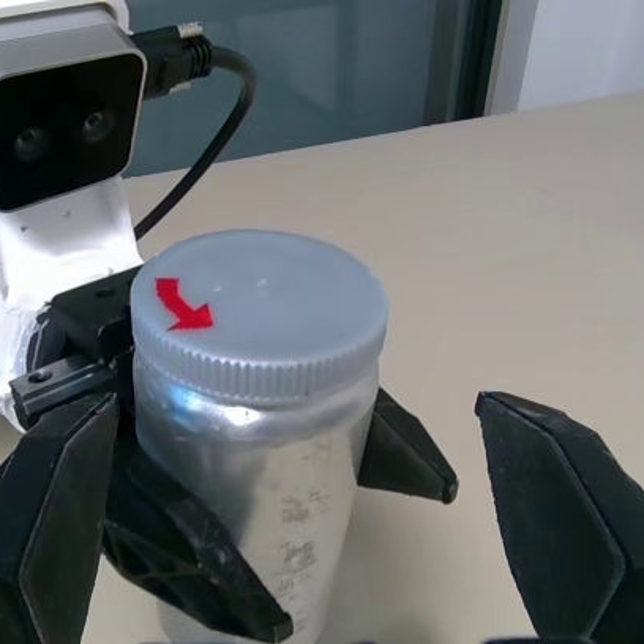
Give the horizontal direction the red arrow at column 188, row 316 has to move in to be centred in the image.
1: right
2: left
1
if the fingers only open to 9 cm, is the grey cap at column 265, row 316 too wide for them?
1: No
2: Yes
1
